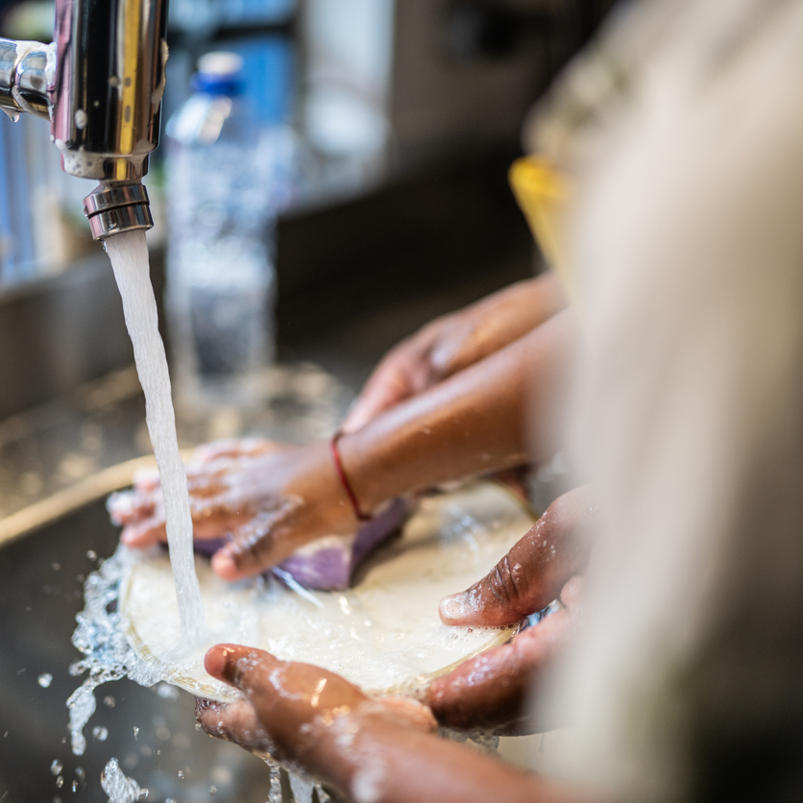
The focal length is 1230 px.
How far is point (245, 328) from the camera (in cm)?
92.7
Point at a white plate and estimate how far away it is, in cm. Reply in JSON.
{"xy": [351, 619], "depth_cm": 57.5}
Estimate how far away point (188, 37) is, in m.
1.059
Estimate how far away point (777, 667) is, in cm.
36.5
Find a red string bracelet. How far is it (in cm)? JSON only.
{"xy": [345, 476], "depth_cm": 62.6}
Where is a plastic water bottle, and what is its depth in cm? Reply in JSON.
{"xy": [218, 240], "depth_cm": 97.8}
